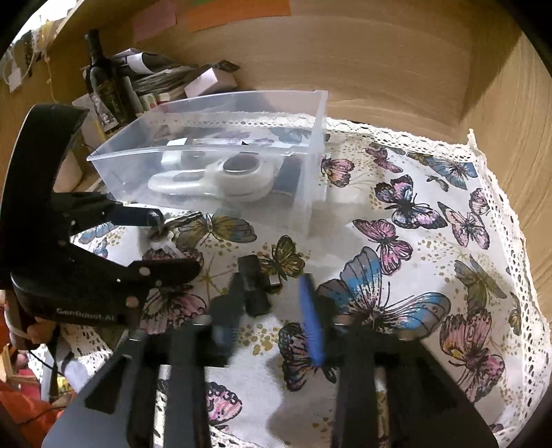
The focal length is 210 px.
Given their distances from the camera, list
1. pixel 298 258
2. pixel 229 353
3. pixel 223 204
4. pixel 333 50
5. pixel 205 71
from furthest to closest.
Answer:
pixel 205 71 > pixel 333 50 > pixel 223 204 > pixel 298 258 > pixel 229 353

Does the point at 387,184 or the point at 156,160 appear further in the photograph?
the point at 387,184

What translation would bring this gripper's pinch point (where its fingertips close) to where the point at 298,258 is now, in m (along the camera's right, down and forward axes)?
(0.020, -0.014, 0.026)

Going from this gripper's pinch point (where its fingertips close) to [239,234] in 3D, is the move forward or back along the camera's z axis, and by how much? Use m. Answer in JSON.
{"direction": "forward", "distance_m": 0.045}

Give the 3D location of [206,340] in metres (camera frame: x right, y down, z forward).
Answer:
(-0.024, 0.043, 0.071)

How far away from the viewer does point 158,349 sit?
0.064 meters

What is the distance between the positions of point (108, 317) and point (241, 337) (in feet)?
0.264

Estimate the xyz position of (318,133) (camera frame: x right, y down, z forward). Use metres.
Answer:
(0.033, -0.064, 0.130)

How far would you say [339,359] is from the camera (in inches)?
2.46

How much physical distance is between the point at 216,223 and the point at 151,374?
0.472 feet

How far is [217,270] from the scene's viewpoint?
0.504 ft

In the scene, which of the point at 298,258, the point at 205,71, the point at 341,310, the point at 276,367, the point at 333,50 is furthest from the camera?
the point at 205,71

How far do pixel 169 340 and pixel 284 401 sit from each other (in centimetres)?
7.4

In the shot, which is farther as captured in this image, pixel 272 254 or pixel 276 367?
pixel 272 254

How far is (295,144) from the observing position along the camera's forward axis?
0.272m

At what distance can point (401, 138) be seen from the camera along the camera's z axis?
256 millimetres

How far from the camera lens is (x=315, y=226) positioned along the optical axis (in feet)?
0.567

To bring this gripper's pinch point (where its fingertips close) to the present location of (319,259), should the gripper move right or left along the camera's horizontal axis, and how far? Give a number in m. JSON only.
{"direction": "right", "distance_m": 0.035}

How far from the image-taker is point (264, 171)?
13.7 cm

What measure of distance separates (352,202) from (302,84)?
0.271 meters

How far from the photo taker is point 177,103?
0.265 metres

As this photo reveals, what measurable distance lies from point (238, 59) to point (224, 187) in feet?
1.078

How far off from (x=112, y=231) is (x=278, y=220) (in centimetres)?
18.7

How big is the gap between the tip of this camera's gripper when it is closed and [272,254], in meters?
0.034

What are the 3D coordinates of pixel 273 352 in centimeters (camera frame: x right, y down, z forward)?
(0.2, 7.4, 11.2)

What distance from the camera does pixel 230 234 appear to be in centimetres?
17.5

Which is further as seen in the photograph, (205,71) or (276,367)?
(205,71)
